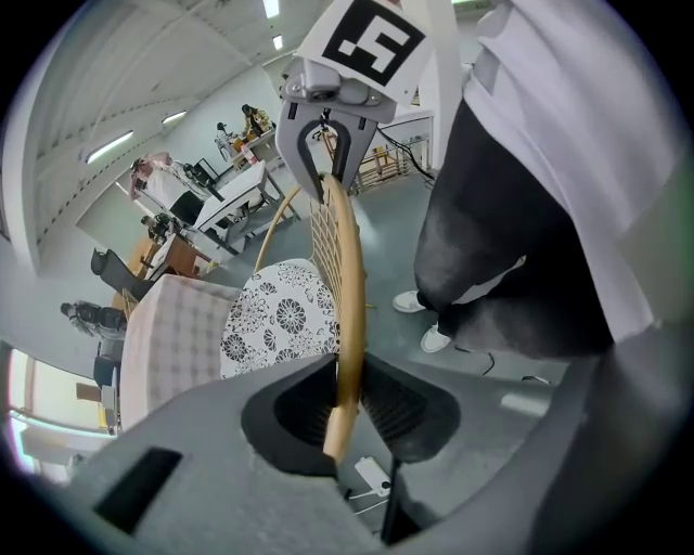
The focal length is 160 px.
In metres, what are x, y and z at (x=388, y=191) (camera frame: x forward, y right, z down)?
(1.227, 0.335, -0.677)

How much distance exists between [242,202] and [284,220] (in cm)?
45.8

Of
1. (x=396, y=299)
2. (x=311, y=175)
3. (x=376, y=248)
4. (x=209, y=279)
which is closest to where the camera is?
(x=311, y=175)

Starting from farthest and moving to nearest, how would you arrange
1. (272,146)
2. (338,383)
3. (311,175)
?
(272,146) > (311,175) > (338,383)

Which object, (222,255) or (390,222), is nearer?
(390,222)

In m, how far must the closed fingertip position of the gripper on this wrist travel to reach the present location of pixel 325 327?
0.259

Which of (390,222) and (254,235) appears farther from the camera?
(254,235)

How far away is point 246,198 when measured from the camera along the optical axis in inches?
40.91

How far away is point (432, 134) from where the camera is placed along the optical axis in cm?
99.6

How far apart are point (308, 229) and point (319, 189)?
3.948 feet

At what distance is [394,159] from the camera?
1695 millimetres

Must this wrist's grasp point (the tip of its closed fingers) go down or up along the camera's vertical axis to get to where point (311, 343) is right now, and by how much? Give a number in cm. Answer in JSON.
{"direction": "down", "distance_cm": 10.8}

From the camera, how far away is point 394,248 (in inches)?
38.57

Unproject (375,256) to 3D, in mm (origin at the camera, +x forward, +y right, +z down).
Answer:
(993, 174, -111)

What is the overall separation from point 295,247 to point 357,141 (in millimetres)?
1189

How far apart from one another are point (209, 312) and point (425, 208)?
4.546 feet

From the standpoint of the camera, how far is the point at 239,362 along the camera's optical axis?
1.269 ft

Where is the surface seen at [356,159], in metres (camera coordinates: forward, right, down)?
(0.156, 0.009, -0.124)

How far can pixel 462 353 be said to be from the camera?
0.611 m

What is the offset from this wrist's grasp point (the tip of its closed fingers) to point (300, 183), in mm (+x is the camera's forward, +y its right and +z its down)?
(54, -59, -154)

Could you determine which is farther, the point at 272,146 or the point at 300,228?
the point at 272,146

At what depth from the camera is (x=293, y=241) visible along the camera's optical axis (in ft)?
4.236

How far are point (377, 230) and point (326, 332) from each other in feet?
2.903

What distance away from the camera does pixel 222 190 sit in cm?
115.4

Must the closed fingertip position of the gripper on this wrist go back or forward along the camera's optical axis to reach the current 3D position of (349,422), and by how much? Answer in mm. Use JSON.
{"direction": "back", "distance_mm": 27}

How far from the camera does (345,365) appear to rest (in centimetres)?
9.1
